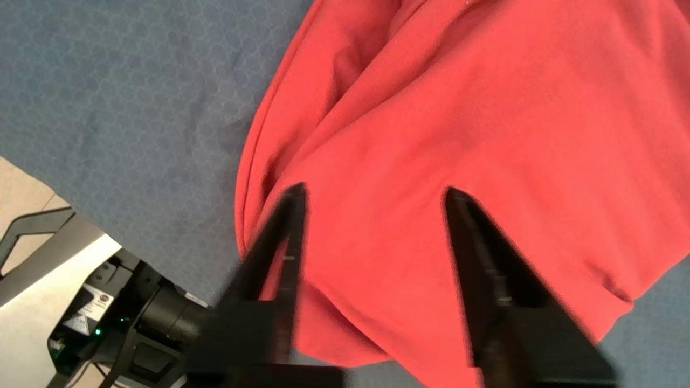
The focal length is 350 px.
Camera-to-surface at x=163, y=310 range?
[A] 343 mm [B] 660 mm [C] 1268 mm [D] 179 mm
B
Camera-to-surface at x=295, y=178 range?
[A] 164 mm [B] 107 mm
A
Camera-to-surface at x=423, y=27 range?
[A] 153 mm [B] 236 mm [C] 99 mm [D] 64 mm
A
